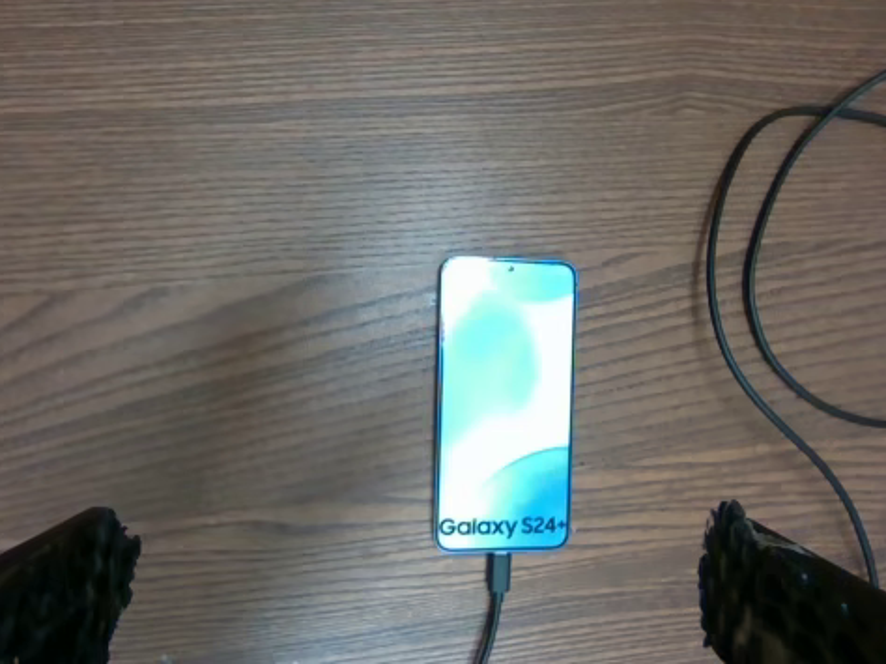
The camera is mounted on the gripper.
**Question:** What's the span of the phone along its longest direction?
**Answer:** 15.7 cm

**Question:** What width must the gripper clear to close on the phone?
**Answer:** 7.3 cm

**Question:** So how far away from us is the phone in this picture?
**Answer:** 32.9 cm

